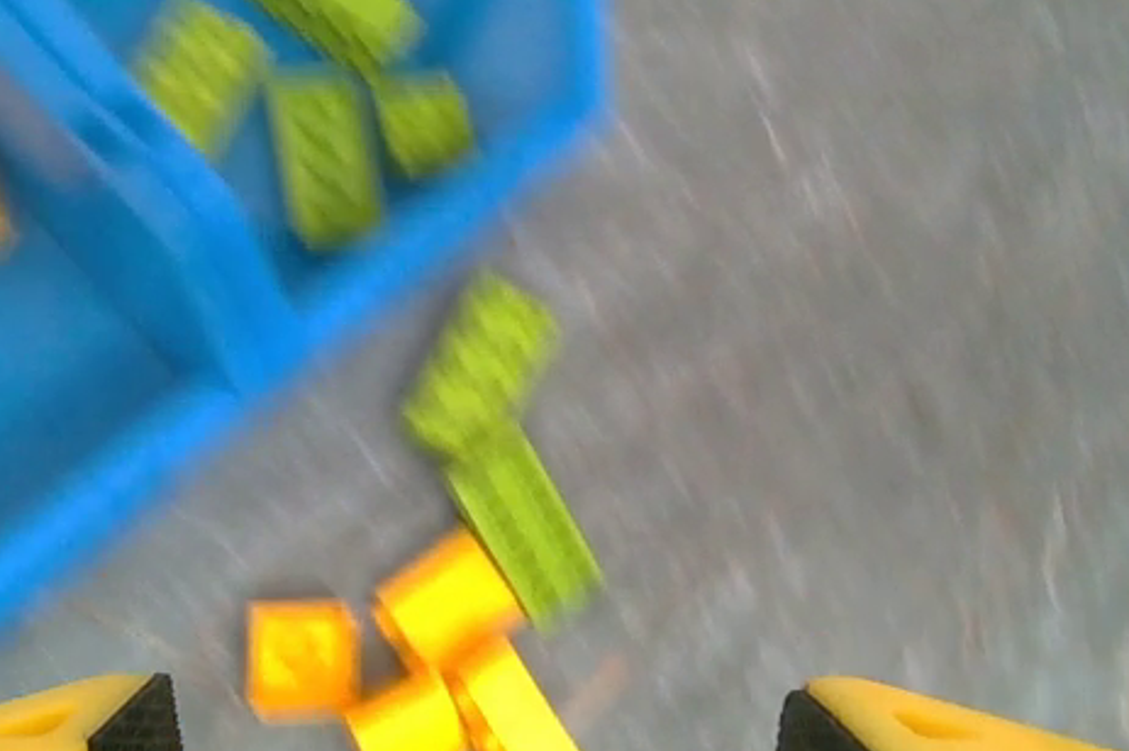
Is the x-value of the green brick near <513, 508> larger than that of the orange lego near <301, 637> in the image?
Answer: yes
Would lifting the orange lego near <301, 637> straight up in the picture leave it on the left side of the image?
Answer: yes
